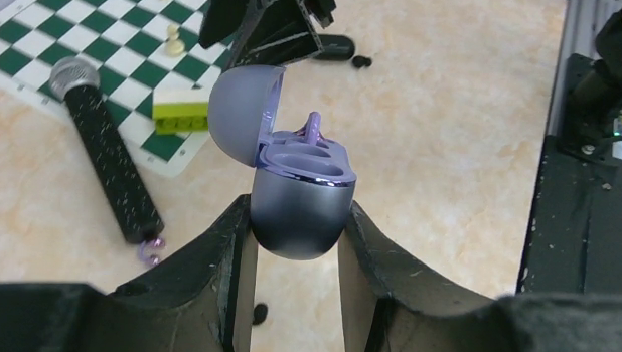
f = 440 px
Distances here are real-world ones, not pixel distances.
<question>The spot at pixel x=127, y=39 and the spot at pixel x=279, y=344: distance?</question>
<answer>I'd say 0.42 m.</answer>
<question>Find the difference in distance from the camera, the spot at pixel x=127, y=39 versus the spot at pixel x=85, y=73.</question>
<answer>0.09 m, approximately.</answer>
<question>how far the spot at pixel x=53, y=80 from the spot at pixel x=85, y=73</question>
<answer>Just about 0.03 m.</answer>
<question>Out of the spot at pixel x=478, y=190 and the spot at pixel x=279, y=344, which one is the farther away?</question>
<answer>The spot at pixel x=478, y=190 is the farther one.</answer>
